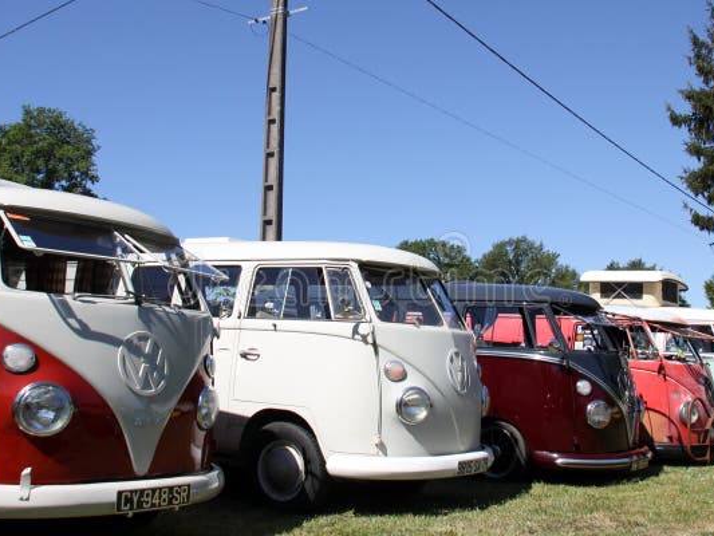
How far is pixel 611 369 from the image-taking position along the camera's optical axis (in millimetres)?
9428

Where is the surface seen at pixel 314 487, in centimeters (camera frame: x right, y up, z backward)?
(-36, -184, -723)

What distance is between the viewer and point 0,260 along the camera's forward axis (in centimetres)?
531

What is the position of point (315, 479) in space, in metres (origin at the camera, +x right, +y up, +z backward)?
(-0.35, -1.77, -7.23)

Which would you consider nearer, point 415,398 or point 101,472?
point 101,472

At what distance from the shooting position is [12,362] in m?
5.00

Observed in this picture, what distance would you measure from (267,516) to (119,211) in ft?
9.41

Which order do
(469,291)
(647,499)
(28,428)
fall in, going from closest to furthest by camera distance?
1. (28,428)
2. (647,499)
3. (469,291)

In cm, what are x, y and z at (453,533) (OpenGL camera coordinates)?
(75, -206, -667)

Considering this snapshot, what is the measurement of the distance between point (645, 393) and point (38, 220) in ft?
26.3

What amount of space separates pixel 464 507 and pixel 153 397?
11.4ft

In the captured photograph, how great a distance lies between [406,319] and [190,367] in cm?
234

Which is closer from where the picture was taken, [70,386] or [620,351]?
[70,386]

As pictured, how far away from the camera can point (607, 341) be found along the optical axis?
1011cm

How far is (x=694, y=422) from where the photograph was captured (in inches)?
423

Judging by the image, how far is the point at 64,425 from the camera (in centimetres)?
506

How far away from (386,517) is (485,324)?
3.39m

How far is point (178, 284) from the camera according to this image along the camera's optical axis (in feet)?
21.3

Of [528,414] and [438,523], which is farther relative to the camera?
[528,414]

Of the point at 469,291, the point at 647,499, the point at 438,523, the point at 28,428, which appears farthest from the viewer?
the point at 469,291

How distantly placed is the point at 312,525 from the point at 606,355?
4.18 metres

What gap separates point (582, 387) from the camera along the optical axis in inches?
360

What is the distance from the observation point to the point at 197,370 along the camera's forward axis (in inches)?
240
